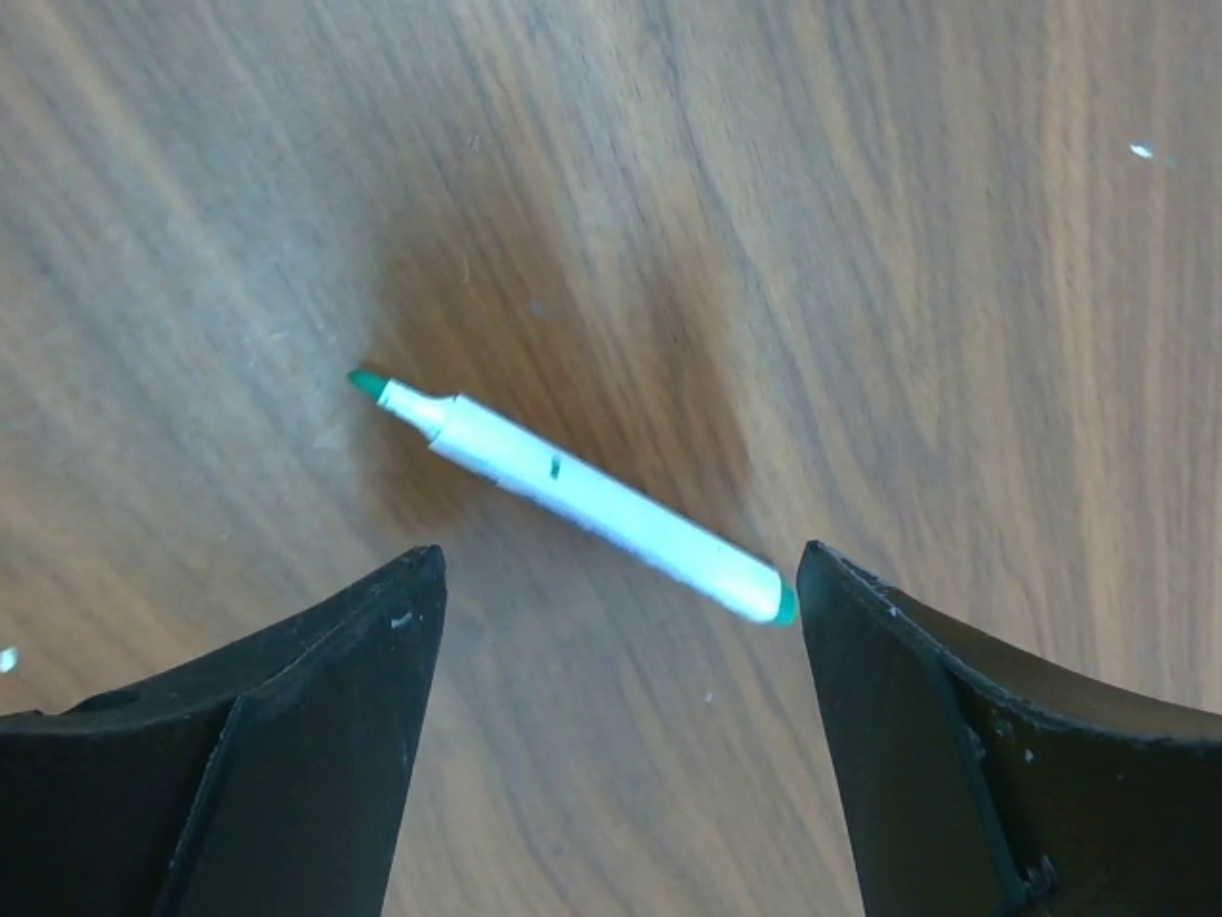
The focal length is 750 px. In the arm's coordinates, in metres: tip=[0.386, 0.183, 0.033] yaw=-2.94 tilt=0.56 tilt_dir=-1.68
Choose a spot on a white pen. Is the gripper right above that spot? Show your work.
White pen: at (461, 428)
Going straight down, the gripper lands at: (605, 525)
Offset right in the picture ≈ -0.029 m
Offset up in the picture ≈ 0.024 m
Picture right, in the arm's axes = (cos(yaw), sin(yaw)) = (cos(-2.94), sin(-2.94)) = (-0.980, -0.200)
Picture up, in the arm's axes = (-sin(yaw), cos(yaw)) = (0.200, -0.980)
Move = offset right × picture right + offset up × picture up = -0.029 × (-0.980, -0.200) + 0.024 × (0.200, -0.980) = (0.033, -0.018) m
Goal = tip + move = (0.386, 0.183) + (0.033, -0.018) = (0.419, 0.165) m
Length of the move = √(0.033² + (-0.018)²) = 0.038 m
Lined up (within 0.02 m)? 0.038 ≥ 0.02, so no
